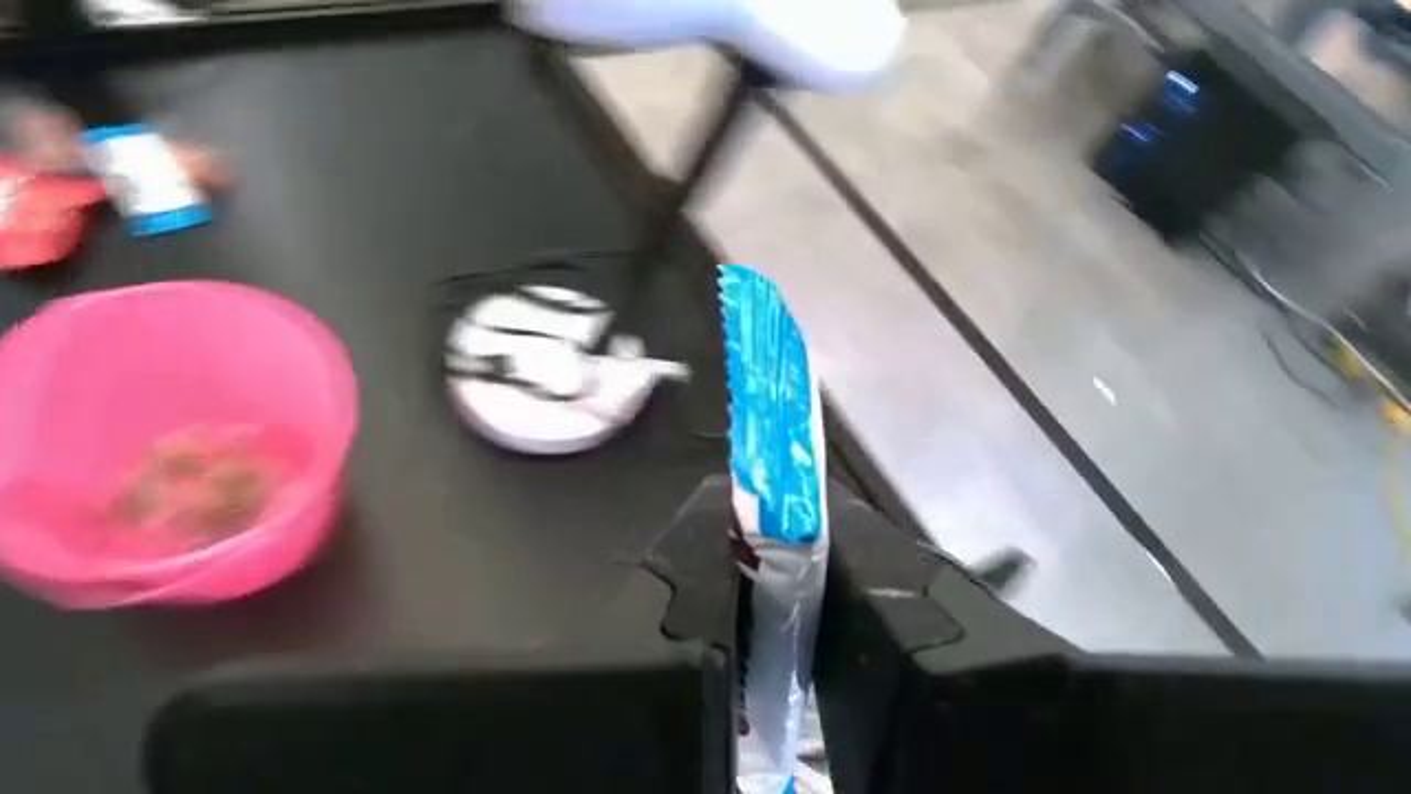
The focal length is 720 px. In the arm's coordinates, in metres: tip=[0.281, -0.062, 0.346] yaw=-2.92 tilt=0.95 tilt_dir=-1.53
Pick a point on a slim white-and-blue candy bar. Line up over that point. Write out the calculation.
Slim white-and-blue candy bar: at (770, 420)
Where the gripper would land: (561, 751)
Offset right in the image ≈ -0.012 m (as if seen from straight overhead; perspective puts the point's pixel right of the landing spot)
Offset up in the image ≈ -0.002 m
Image right, in the arm's axes = (cos(yaw), sin(yaw)) = (cos(-2.92), sin(-2.92)) = (-0.976, -0.220)
Image up, in the arm's axes = (-sin(yaw), cos(yaw)) = (0.220, -0.976)
Move = offset right * image right + offset up * image up = -0.012 * (-0.976, -0.220) + (-0.002) * (0.220, -0.976) = (0.011, 0.005) m
New position = tip + move = (0.281, -0.062) + (0.011, 0.005) = (0.292, -0.057) m
Length of the move = sqrt(0.011^2 + 0.005^2) = 0.012 m
Lined up before the move (within 0.02 m)? 0.012 < 0.02, so yes
